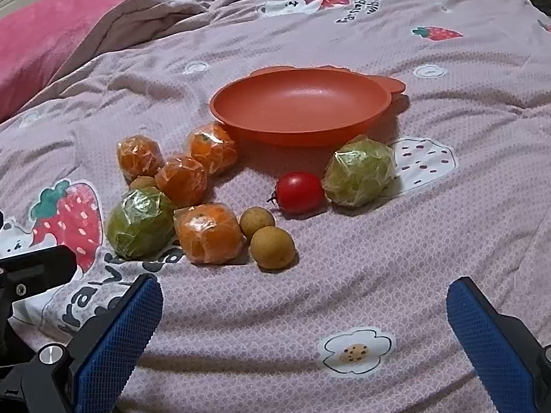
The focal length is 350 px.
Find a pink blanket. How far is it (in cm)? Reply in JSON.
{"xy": [79, 35], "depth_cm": 44.6}
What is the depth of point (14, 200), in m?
0.265
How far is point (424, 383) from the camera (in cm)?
14.7
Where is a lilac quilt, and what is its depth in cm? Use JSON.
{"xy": [480, 207], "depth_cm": 21.1}
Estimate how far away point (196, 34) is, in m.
0.471
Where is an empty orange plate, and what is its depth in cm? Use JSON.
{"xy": [302, 104], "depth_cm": 32.4}
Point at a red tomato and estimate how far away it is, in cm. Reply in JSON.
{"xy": [300, 192], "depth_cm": 23.5}
